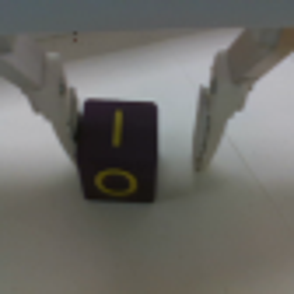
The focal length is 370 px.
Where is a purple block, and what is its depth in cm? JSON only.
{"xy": [120, 152], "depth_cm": 14.1}
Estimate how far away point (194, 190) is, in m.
0.18
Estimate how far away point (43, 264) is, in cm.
15.5
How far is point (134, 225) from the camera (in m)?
0.17
